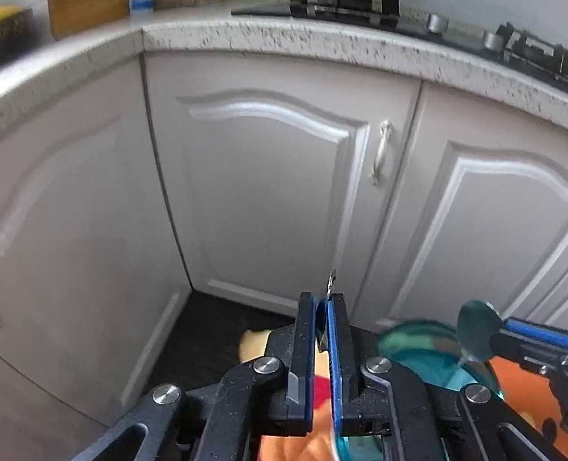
Q1. what is distance of the surface at <450, 435> to the camera
Answer in cm.
A1. 5.9 cm

Q2. What depth would a depth sensor at the camera report for the surface at <232, 345> (cm)?
A2. 81.8 cm

Q3. camera to the surface at <283, 417> longer than camera to the surface at <264, 255>? Answer yes or no.
A3. No

Q4. Tell me the distance from the viewpoint to the surface at <62, 103>. Answer in cm.
A4. 33.0 cm

